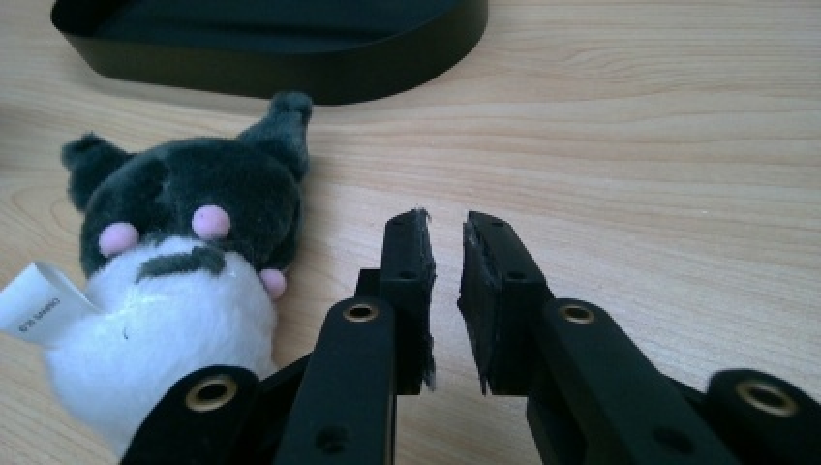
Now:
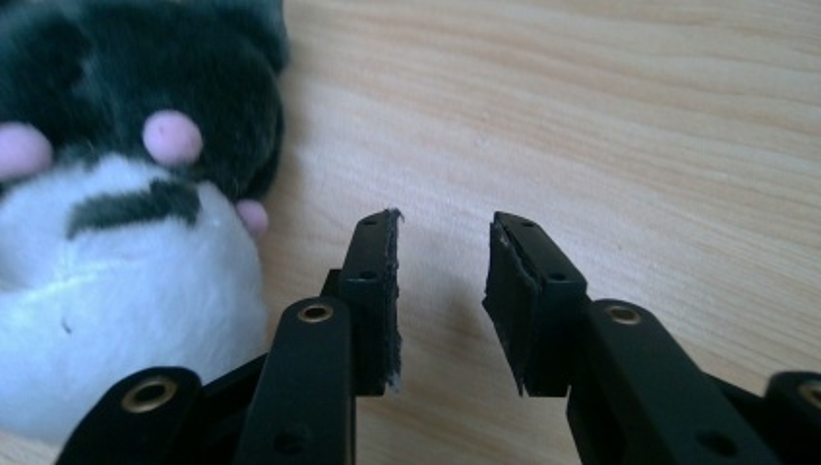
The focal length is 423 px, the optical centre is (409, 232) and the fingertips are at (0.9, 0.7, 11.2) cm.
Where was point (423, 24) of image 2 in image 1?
[419, 131]
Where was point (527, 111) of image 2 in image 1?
[506, 182]
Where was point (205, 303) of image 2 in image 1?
[215, 325]
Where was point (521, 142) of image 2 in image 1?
[502, 207]
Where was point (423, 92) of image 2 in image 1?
[419, 180]
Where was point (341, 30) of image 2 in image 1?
[356, 145]
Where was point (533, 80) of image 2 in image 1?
[512, 158]
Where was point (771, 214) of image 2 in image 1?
[762, 241]
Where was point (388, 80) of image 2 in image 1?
[391, 175]
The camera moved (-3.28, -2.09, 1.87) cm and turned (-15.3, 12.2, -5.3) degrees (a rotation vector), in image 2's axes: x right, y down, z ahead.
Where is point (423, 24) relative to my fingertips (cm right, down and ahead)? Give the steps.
Match in image 1: (419, 131)
Lens distortion: small
With the camera's turn undone = (419, 131) rotated by (15.3, -12.2, 5.3) degrees = (340, -6)
Shift in x = 340 − 423 = -83 px
Pixels from centre = 340 − 409 = -69 px
Depth = (focal length × move right − pixels from centre × move ahead) ÷ shift = (423 × (-3.28) − (-69) × 1.87) ÷ (-83) = (-1387.44 − (-129.03)) ÷ (-83) = -1258.41 ÷ (-83) = 15.2 cm
Right of the camera = (x − centre x) × depth ÷ focal length = (423 − 409) × 15.2 ÷ 423 = 0.5 cm
Down from the camera = (y − centre y) × depth ÷ focal length = (24 − 232) × 15.2 ÷ 423 = -7.5 cm
Offset = (right, down, depth) − fingertips = (0.5, -7.5, 15.2) − (0.9, 0.7, 11.2) = (-0.4, -8.2, 4.0) cm
If I closed now, would that point be between the fingertips? no
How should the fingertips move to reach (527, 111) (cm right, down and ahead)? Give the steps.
Match in image 1: (506, 182)
Lens distortion: small
With the camera's turn undone = (506, 182) rotated by (15.3, -12.2, 5.3) degrees = (427, 69)
Shift in x = 427 − 527 = -100 px
Pixels from centre = 427 − 409 = 18 px
Depth = (focal length × move right − pixels from centre × move ahead) ÷ shift = (423 × (-3.28) − 18 × 1.87) ÷ (-100) = (-1387.44 − 33.66) ÷ (-100) = -1421.1 ÷ (-100) = 14.2 cm
Right of the camera = (x − centre x) × depth ÷ focal length = (527 − 409) × 14.2 ÷ 423 = 4.0 cm
Down from the camera = (y − centre y) × depth ÷ focal length = (111 − 232) × 14.2 ÷ 423 = -4.1 cm
Offset = (right, down, depth) − fingertips = (4.0, -4.1, 14.2) − (0.9, 0.7, 11.2) = (3.1, -4.8, 3.0) cm
If I closed now, would that point be between the fingertips? no
